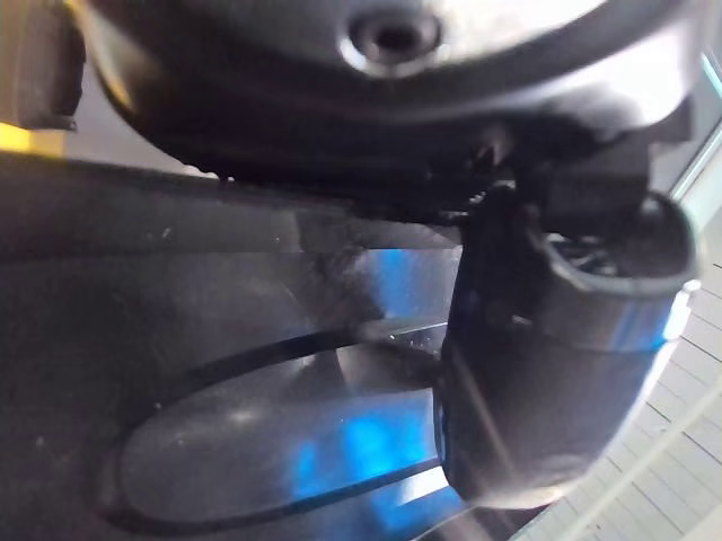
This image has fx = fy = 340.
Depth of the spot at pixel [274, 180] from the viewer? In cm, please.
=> 6.1
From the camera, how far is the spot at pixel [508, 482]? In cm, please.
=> 6.5
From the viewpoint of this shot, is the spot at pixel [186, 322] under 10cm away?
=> Yes.
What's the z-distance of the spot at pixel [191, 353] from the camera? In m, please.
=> 0.067
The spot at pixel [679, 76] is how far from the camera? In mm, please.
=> 40
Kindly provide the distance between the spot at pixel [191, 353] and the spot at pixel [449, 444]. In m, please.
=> 0.055
